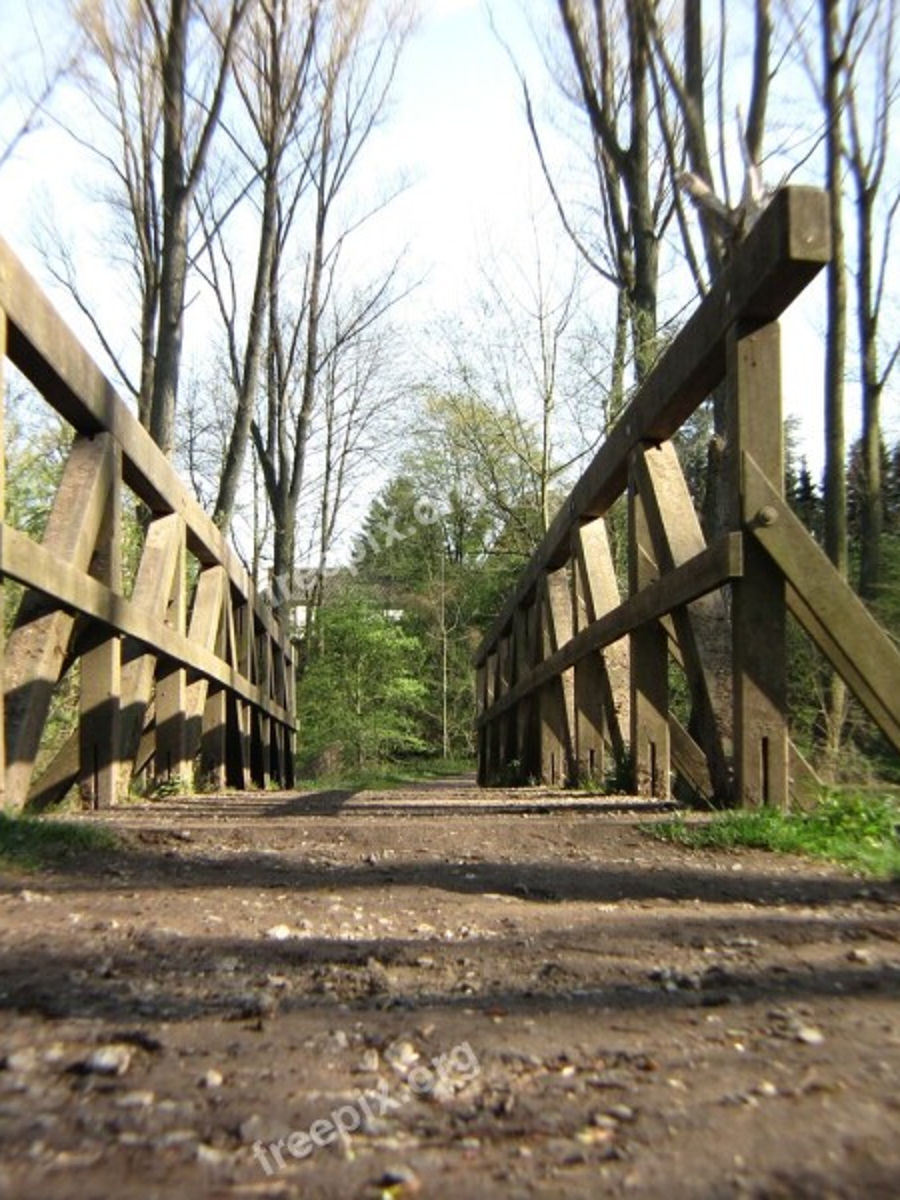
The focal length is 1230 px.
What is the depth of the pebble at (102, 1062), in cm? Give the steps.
Edges: (74, 1064), (130, 1066)
Actual span ≈ 8.5 cm
Apparent span = √((130 - 74)² + (1066 - 1064)²) = 56 px
Depth = focal length · actual span / apparent span = 1230 · 8.5 / 56 = 186.7 cm
